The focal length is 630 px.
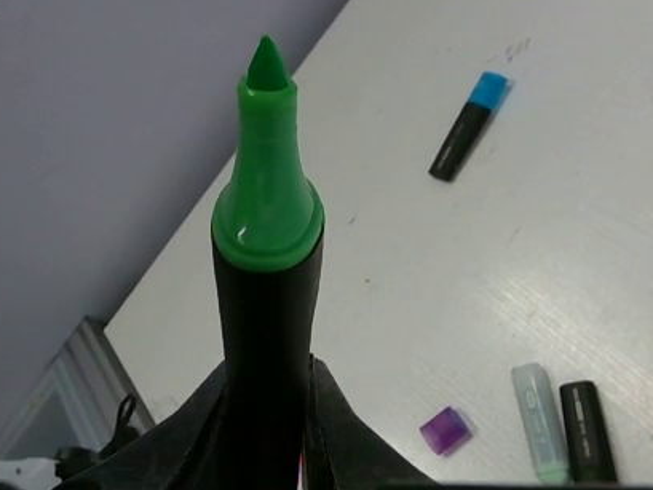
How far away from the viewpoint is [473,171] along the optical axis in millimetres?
574

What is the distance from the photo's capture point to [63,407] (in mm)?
776

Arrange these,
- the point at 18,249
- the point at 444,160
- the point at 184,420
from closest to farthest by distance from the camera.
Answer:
the point at 184,420 < the point at 444,160 < the point at 18,249

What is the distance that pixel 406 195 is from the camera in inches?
23.87

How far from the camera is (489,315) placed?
51.0 centimetres

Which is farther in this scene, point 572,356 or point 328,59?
point 328,59

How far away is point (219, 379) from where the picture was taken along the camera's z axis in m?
0.12

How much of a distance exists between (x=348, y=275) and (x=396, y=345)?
3.64 inches

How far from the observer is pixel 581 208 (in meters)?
0.50

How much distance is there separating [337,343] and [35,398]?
48.1cm

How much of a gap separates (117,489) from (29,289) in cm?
76.6

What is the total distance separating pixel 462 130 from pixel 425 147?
4.5cm

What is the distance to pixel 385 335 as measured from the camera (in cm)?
55.7

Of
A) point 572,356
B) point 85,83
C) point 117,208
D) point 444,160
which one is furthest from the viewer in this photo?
point 117,208

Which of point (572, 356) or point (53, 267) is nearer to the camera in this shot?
point (572, 356)

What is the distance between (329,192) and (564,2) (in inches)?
10.87

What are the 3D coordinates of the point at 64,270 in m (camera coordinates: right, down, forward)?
(-0.329, 0.032, 0.770)

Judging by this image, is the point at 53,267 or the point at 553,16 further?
the point at 53,267

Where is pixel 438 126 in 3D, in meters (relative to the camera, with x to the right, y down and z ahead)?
(0.106, -0.112, 0.616)

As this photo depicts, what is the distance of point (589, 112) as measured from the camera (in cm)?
53.3

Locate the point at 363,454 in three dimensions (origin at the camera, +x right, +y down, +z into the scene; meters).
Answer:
(0.005, 0.030, 0.087)

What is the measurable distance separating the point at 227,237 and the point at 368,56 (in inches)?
25.86

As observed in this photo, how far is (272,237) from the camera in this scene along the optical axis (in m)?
0.09
